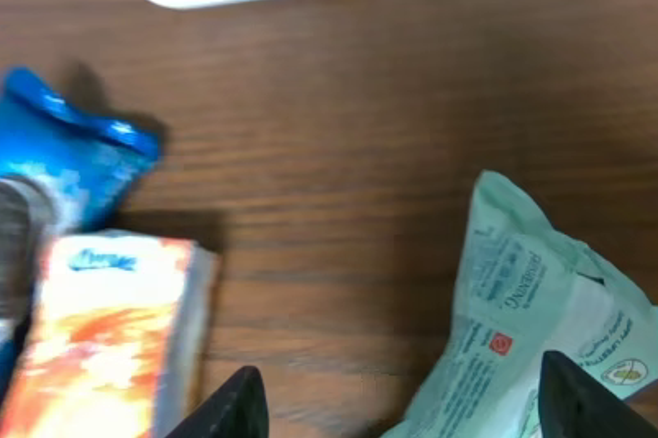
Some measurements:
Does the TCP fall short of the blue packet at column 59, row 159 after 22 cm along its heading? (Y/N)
N
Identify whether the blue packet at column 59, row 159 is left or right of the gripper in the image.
left
